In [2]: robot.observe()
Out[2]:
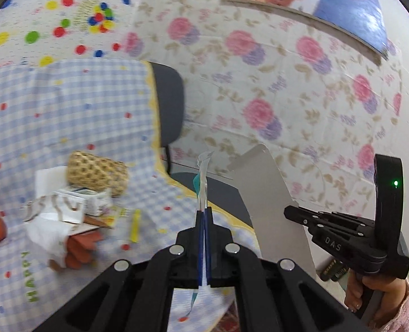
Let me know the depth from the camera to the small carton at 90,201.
10.3 inches

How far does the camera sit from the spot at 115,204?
13.8 inches

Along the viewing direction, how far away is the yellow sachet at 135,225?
12.0 inches

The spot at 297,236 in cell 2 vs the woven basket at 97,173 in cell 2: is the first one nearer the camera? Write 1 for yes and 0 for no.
1

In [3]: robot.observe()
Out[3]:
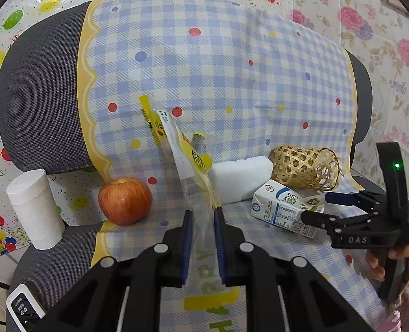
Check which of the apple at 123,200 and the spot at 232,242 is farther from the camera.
the apple at 123,200

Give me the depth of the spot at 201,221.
4.5 inches

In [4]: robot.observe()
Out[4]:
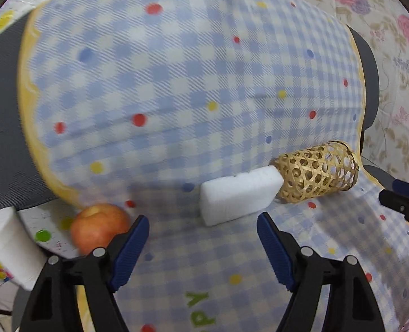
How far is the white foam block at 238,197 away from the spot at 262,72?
6.2 inches

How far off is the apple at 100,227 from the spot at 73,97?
5.5 inches

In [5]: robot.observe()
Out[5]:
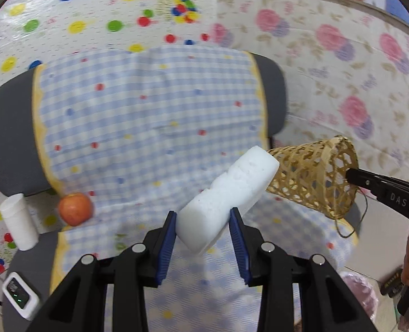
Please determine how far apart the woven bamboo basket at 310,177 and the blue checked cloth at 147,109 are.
12.8 inches

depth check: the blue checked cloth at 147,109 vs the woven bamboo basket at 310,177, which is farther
the blue checked cloth

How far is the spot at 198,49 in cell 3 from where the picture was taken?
7.4 inches

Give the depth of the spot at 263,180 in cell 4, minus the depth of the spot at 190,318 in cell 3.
3.2 inches

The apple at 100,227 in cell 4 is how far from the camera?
6.3 inches

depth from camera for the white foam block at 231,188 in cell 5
4.9 inches

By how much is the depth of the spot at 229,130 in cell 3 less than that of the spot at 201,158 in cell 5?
7.7 inches

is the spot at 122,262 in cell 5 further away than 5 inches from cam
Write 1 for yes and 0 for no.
0

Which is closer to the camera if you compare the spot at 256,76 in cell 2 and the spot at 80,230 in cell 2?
the spot at 80,230 in cell 2

